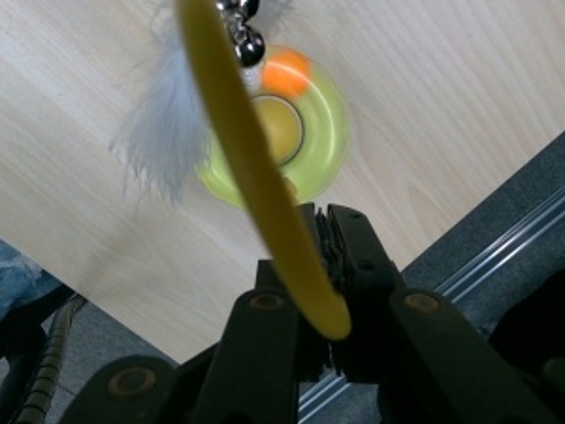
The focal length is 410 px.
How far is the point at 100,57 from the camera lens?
10.69 inches

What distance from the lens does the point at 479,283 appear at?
3.828ft

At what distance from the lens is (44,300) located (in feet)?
1.351

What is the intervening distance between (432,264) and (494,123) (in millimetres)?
868

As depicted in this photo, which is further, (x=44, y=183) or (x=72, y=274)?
(x=72, y=274)

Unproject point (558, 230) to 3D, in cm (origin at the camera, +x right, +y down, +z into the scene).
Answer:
(77.4, 5.3, 113.5)

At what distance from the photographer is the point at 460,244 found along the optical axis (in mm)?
1116

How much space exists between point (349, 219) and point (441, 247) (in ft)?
3.587

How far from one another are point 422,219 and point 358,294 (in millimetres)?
291

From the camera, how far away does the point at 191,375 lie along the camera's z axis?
6.4 cm

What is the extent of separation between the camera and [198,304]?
13.62 inches

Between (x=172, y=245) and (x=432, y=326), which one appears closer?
(x=432, y=326)

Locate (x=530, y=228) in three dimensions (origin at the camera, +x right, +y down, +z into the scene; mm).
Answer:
(686, 47, 1122)

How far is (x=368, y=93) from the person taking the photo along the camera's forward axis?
30.5 cm

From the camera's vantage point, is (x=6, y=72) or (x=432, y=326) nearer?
(x=432, y=326)

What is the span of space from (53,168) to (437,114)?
0.950 feet

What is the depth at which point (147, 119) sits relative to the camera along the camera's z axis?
0.949 feet
